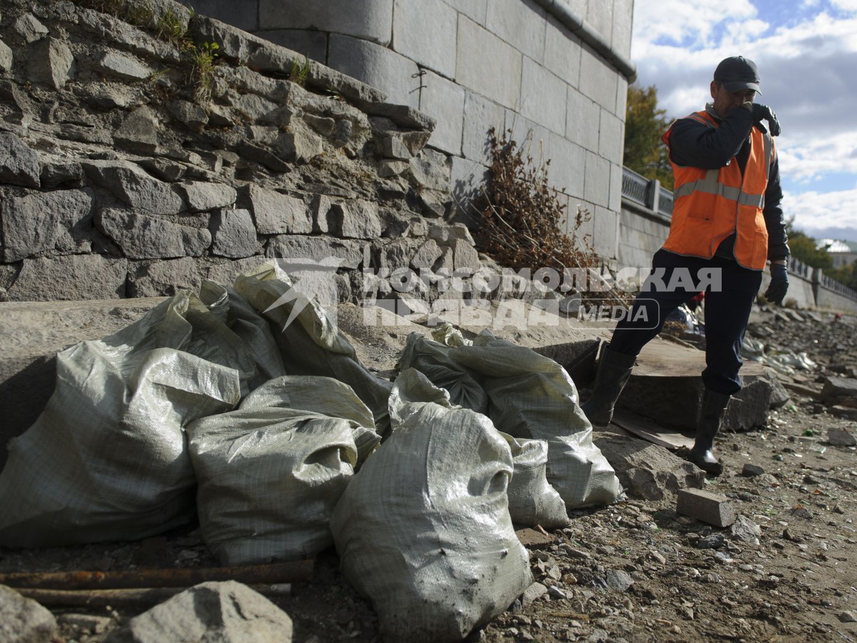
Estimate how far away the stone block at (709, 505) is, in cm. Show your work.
Opposite edges: (677, 499), (735, 515)
Actual span ~ 21.5 cm
Span in the image = sqrt((735 - 677)**2 + (515 - 499)**2) = 60 px
Focal length ~ 700 px
Depth = focal length * actual span / span in the image = 700 * 21.5 / 60 = 250.8 cm
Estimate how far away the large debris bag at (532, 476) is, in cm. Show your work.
Opposite edges: (533, 439), (544, 528)
Actual span ~ 27.1 cm
Span in the image = sqrt((544 - 533)**2 + (528 - 439)**2) = 90 px
Depth = focal length * actual span / span in the image = 700 * 27.1 / 90 = 210.8 cm
